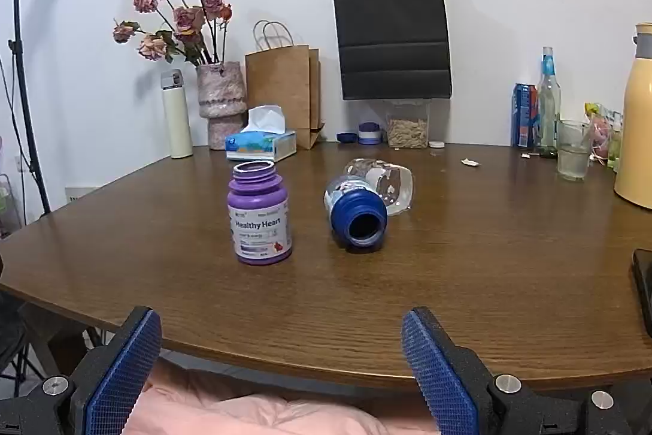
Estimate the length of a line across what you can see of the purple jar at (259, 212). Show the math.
True span ≈ 6.1 cm
Edges: (228, 215), (288, 210)
Span in the image = sqrt((288 - 228)^2 + (215 - 210)^2) = 60 px
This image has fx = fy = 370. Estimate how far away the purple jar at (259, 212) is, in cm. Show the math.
Distance = focal length * true span / span in the image = 370 * 6.1 / 60 = 37.6 cm
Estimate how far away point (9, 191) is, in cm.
159.3
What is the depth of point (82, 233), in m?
0.505
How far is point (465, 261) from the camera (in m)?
0.342
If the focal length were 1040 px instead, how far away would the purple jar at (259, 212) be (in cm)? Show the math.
Distance = focal length * true span / span in the image = 1040 * 6.1 / 60 = 105.7 cm
